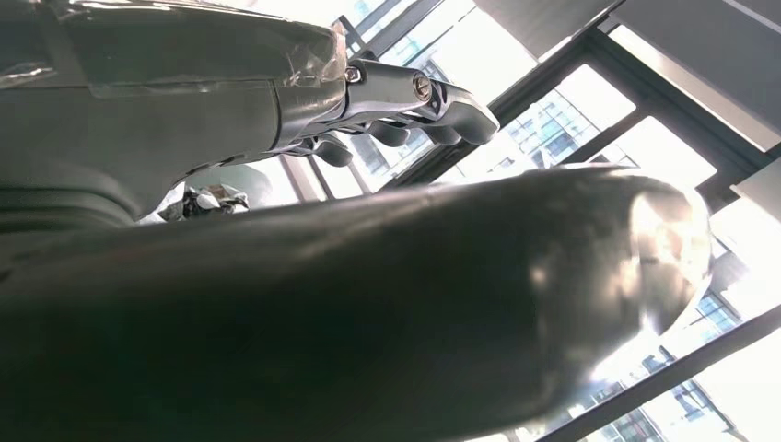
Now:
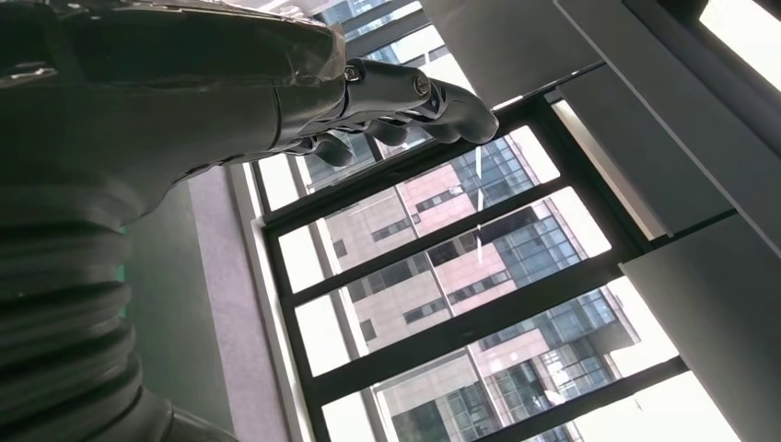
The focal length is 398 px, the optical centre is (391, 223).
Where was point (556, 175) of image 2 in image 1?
[631, 109]
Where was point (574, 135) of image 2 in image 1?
[644, 61]
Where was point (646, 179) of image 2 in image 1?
[743, 84]
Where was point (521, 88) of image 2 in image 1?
[569, 28]
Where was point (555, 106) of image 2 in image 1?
[614, 34]
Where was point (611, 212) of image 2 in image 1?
[707, 132]
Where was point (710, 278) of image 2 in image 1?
out of view
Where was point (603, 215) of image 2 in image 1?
[698, 138]
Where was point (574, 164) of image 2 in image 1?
[651, 92]
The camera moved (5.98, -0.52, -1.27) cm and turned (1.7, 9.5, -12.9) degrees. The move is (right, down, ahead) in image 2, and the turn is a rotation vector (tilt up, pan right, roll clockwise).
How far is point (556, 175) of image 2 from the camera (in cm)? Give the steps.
Same point in image 1: (631, 109)
Lens distortion: small
Corrected for the turn = (631, 109) rotated by (-1.7, -9.5, 12.9) degrees = (564, 175)
Parallax in x = 564 − 556 = 8 px, too small to triangulate
Estimated depth ≈ 274.9 cm
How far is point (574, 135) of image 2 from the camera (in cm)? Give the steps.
Same point in image 1: (644, 61)
Lens distortion: small
Corrected for the turn = (644, 61) rotated by (-1.7, -9.5, 12.9) degrees = (583, 136)
Parallax in x = 583 − 574 = 9 px, too small to triangulate
Estimated depth ≈ 271.7 cm
